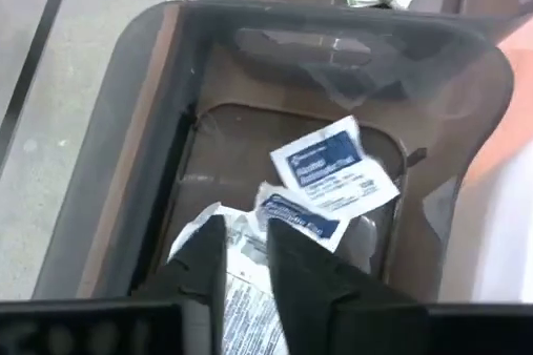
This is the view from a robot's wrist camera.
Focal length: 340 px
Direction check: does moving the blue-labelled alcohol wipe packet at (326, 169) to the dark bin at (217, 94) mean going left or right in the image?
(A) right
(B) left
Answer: B
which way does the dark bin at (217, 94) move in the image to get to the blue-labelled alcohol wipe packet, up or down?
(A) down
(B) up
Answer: A
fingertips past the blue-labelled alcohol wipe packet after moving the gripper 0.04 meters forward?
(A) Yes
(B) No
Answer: B
